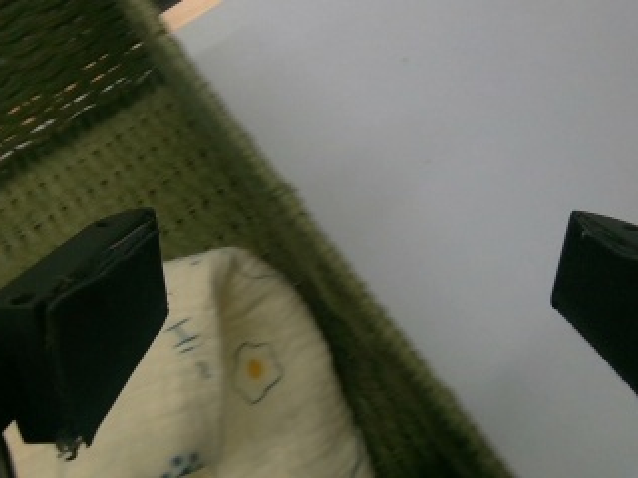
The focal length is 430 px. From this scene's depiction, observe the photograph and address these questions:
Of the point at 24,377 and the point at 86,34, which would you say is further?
the point at 86,34

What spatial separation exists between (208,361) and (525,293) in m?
0.170

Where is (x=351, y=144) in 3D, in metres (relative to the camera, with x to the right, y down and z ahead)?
(0.021, -0.060, 0.273)

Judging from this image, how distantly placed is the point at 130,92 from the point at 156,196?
0.083 metres

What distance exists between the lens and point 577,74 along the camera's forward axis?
0.888ft

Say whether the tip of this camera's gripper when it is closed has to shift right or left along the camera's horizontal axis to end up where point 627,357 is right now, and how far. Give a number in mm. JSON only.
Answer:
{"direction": "right", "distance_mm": 41}

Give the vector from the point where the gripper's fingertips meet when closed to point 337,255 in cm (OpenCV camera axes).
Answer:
(-0.8, -0.1, 1.4)

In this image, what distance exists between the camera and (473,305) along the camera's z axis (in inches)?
9.24

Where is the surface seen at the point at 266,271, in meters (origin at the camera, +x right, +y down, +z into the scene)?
(-0.025, 0.015, 0.203)

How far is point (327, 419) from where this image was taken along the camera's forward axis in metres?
0.204

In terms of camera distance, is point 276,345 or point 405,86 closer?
point 276,345

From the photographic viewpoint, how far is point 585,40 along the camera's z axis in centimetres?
27.7

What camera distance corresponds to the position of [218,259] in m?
0.190

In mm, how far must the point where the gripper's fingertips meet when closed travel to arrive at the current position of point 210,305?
93

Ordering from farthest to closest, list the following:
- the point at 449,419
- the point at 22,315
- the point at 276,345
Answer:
the point at 276,345 → the point at 449,419 → the point at 22,315

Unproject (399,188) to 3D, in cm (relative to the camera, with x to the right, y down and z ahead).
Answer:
(4.9, -3.1, 26.0)

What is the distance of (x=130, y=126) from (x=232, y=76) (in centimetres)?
7.6

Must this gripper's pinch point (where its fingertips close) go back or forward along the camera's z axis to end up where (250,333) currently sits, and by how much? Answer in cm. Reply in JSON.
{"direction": "forward", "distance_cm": 9.1}

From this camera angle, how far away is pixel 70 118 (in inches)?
11.39

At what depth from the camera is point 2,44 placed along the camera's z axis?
231 millimetres

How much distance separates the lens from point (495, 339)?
0.228 meters

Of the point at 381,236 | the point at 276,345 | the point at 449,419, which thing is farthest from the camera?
the point at 381,236

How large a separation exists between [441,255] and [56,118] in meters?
0.260

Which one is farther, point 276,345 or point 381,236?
point 381,236

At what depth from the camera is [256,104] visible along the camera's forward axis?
290 millimetres

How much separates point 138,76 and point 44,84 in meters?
0.057

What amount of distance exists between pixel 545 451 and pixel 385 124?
202 mm
